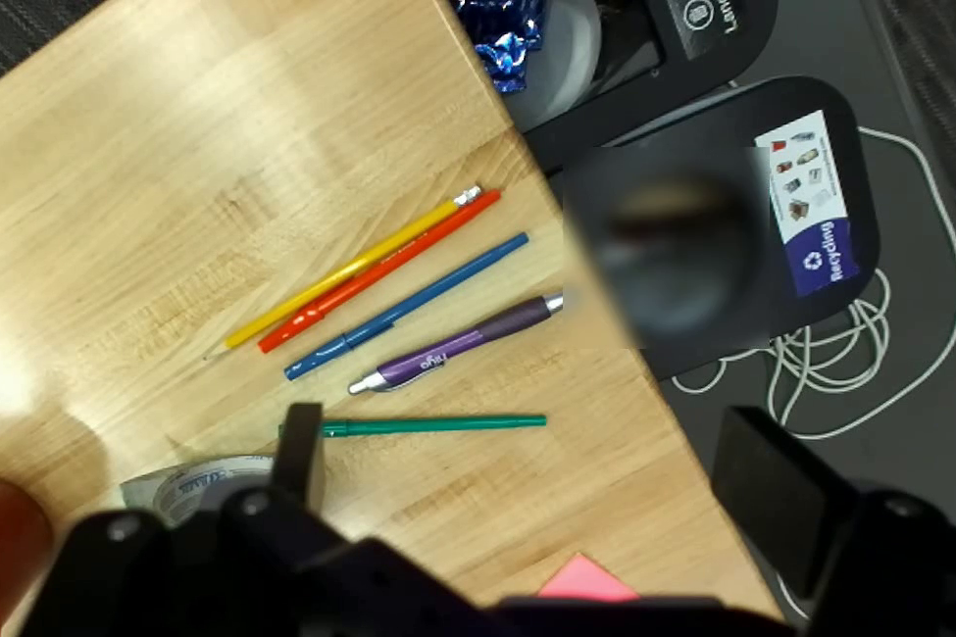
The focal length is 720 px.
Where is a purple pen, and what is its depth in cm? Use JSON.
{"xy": [530, 312], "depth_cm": 38.5}
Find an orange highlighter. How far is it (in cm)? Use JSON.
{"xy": [313, 312], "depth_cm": 38.7}
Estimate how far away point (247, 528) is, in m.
0.107
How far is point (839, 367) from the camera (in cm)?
145.4
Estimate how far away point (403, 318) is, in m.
0.397
